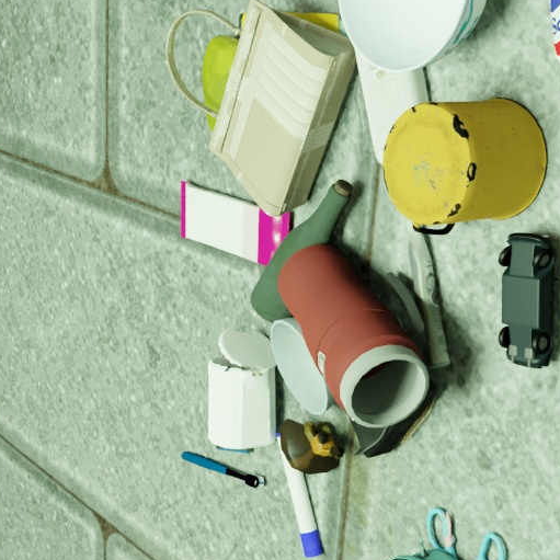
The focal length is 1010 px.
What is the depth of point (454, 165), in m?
0.777
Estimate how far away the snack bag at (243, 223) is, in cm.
112.9
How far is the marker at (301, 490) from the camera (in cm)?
112.1
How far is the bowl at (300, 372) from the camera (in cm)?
103.3
